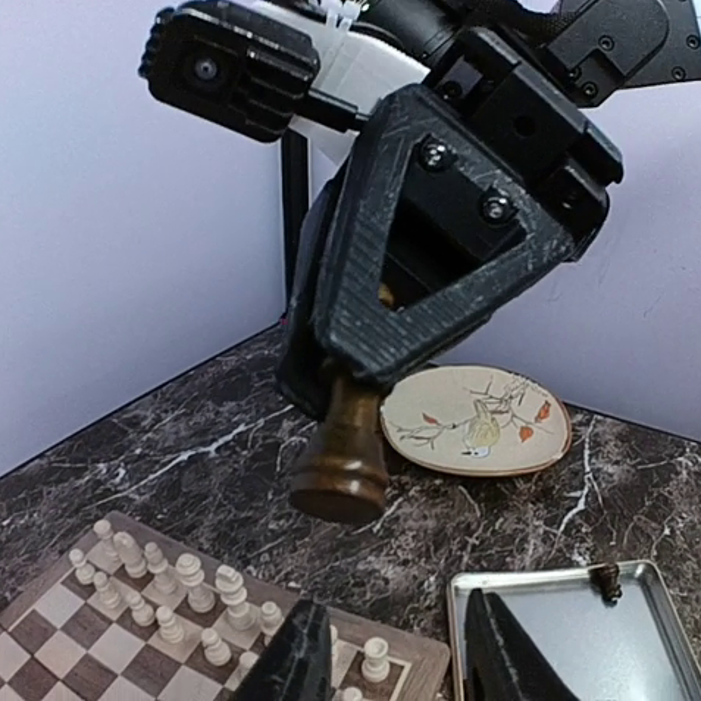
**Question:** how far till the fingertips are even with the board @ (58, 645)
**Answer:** Approximately 3.1 inches

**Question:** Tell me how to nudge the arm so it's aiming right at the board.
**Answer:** 8.7 inches left, 7.5 inches down

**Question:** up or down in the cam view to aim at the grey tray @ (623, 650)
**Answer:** Down

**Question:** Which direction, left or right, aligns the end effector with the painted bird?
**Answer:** Right

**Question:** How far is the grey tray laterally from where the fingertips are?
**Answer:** 6.4 inches right

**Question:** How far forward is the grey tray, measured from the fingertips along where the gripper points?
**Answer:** Approximately 4.4 inches

